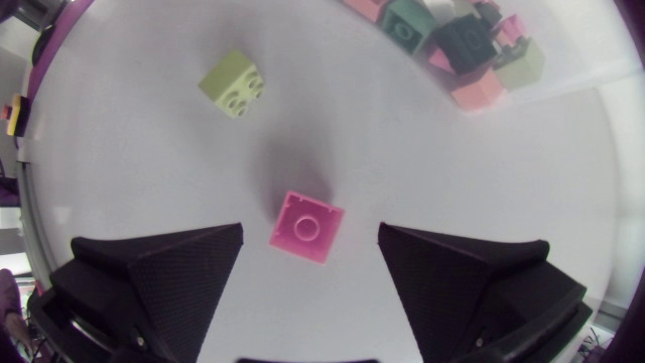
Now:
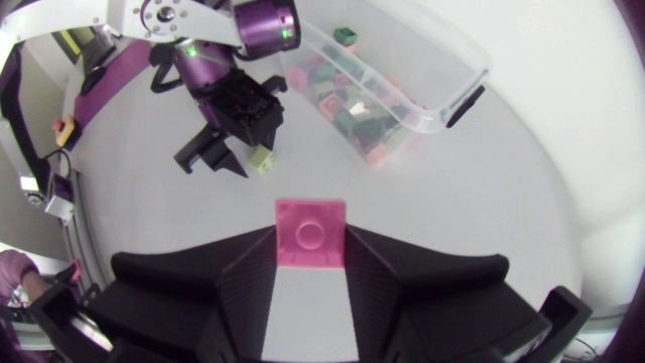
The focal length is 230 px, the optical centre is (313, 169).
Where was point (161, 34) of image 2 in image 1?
out of view
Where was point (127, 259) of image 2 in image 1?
on the gripper
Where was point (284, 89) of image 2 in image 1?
out of view
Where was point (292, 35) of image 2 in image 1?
out of view
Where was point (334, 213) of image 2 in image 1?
moved
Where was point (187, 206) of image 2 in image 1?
[118, 195]
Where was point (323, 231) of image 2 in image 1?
moved
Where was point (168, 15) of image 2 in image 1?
out of view
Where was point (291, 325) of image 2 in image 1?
out of view
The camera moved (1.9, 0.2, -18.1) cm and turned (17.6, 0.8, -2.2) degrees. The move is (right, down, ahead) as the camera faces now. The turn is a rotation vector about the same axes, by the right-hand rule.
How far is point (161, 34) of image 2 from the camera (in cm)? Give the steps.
In image 1: out of view, so can't triangulate
Depth ~ 13.4 cm
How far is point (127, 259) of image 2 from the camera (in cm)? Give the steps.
In image 1: it moves with the camera, so can't triangulate
Depth ~ 3.9 cm
